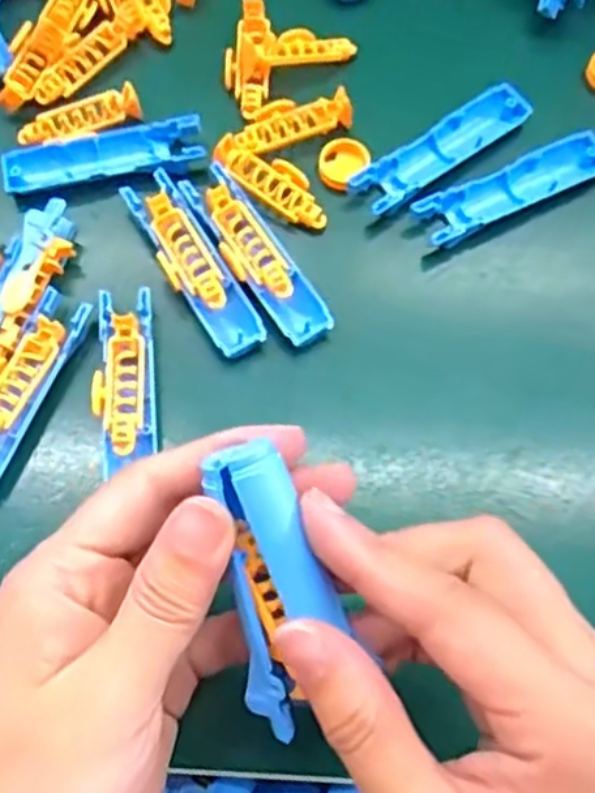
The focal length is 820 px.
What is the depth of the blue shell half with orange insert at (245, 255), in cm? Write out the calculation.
Endpoints: (187, 180), (309, 345)
Actual size ≈ 7.4 cm
Size in pixels = √((309 − 187)² + (345 − 180)²) = 205 px
Distance = focal length × actual size ÷ size in pixels = 820 × 7.4 ÷ 205 = 29.6 cm
